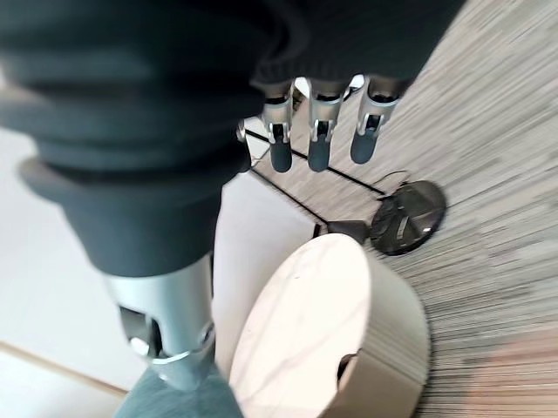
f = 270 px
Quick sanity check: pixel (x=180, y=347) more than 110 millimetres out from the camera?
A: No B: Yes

B

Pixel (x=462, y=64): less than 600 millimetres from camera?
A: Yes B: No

B

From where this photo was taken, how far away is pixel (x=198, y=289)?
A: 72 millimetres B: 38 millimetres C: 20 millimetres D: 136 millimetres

D

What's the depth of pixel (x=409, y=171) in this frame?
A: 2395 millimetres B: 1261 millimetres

B

